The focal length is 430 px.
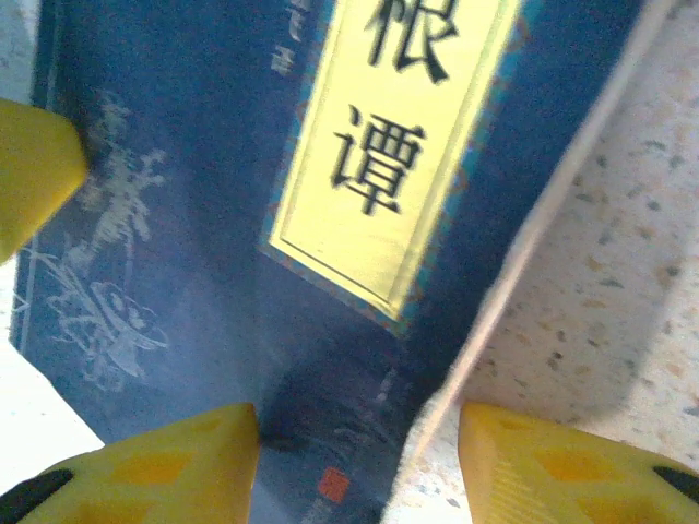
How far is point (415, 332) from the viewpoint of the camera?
7.8cm

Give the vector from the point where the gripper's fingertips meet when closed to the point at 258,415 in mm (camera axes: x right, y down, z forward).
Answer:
(-22, -1, 3)

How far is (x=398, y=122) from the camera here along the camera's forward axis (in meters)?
0.070

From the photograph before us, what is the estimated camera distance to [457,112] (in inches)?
2.63

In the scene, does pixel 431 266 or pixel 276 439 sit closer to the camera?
pixel 431 266

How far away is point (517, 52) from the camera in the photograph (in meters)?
0.062

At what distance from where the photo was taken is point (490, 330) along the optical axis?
0.087m

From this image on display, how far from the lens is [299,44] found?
0.244 feet

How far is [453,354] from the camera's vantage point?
3.03 inches

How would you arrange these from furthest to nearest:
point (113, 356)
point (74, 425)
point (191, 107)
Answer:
point (74, 425) > point (113, 356) > point (191, 107)

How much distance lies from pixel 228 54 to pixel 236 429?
0.071m

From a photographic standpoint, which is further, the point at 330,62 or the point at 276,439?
the point at 276,439

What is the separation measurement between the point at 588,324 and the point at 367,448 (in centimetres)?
4.9

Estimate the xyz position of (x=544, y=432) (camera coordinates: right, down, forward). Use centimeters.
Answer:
(3.4, 2.9, 7.4)

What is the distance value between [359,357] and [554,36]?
6.0 centimetres

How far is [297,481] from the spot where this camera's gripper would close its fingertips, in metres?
0.020

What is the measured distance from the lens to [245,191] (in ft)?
0.276

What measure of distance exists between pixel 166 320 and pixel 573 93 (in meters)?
0.097

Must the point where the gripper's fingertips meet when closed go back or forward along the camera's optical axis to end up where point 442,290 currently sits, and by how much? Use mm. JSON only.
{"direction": "back", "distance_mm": 19}

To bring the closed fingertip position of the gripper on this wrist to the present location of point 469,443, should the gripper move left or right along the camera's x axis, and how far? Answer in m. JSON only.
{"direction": "right", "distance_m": 0.022}

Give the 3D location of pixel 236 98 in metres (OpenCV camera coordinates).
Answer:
(-0.022, -0.032, 0.081)

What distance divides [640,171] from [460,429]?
0.197 feet

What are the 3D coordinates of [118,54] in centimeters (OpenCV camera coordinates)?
(-5.2, -4.8, 9.5)

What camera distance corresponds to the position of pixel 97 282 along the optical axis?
0.114m

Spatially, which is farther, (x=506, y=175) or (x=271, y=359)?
(x=271, y=359)

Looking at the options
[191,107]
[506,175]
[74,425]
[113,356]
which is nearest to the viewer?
[506,175]

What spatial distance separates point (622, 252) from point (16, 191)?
0.116m
